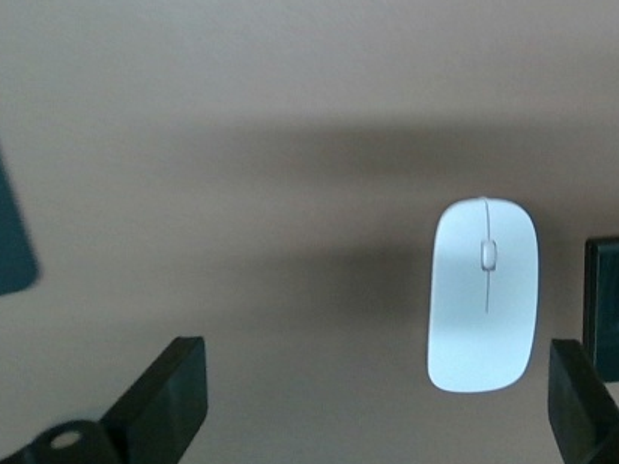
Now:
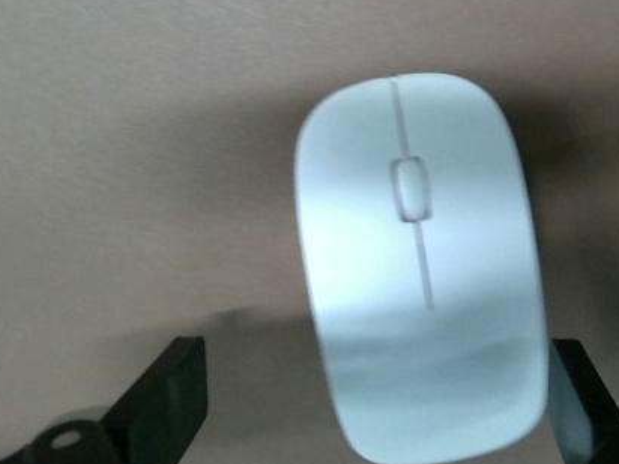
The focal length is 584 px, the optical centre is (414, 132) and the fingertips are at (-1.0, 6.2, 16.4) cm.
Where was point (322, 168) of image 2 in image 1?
[448, 237]
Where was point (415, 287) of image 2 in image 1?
[481, 300]
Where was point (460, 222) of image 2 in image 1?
[507, 275]
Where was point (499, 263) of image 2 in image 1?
[521, 297]
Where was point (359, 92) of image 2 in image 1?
[471, 205]
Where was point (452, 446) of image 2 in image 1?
[479, 382]
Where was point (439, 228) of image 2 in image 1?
[497, 275]
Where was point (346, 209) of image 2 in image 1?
[457, 258]
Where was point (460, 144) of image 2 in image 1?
[514, 239]
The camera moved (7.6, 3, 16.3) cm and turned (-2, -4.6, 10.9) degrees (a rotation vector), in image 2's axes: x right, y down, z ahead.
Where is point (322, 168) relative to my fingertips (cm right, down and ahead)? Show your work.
Same point in image 1: (448, 237)
Lens distortion: small
Corrected for the turn = (448, 237) rotated by (2, 4.6, -10.9) degrees = (512, 204)
Shift in x = 512 − 322 = 190 px
Pixels from centre = 512 − 414 = 98 px
Depth = (focal length × move right − pixels from centre × move ahead) ÷ shift = (584 × 7.6 − 98 × 16.3) ÷ 190 = (4438.4 − 1597.4) ÷ 190 = 2841 ÷ 190 = 15.0 cm
Right of the camera = (x − centre x) × depth ÷ focal length = (322 − 414) × 15.0 ÷ 584 = -2.4 cm
Down from the camera = (y − centre y) × depth ÷ focal length = (168 − 132) × 15.0 ÷ 584 = 0.9 cm
From the fingertips = (right, down, depth) − fingertips = (-2.4, 0.9, 15.0) − (-1.0, 6.2, 16.4) = (-1.4, -5.3, -1.4) cm
Would the fingertips close on that exact spot? no
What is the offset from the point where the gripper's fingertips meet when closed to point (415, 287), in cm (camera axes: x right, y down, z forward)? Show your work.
Same point in image 1: (481, 300)
Lens distortion: small
Corrected for the turn = (481, 300) rotated by (2, 4.6, -10.9) degrees = (557, 260)
Shift in x = 557 − 415 = 142 px
Pixels from centre = 557 − 414 = 143 px
Depth = (focal length × move right − pixels from centre × move ahead) ÷ shift = (584 × 7.6 − 143 × 16.3) ÷ 142 = (4438.4 − 2330.9) ÷ 142 = 2107.5 ÷ 142 = 14.8 cm
Right of the camera = (x − centre x) × depth ÷ focal length = (415 − 414) × 14.8 ÷ 584 = 0.0 cm
Down from the camera = (y − centre y) × depth ÷ focal length = (287 − 132) × 14.8 ÷ 584 = 3.9 cm
From the fingertips = (right, down, depth) − fingertips = (0.0, 3.9, 14.8) − (-1.0, 6.2, 16.4) = (1.0, -2.3, -1.6) cm
Would the fingertips close on that exact spot? no
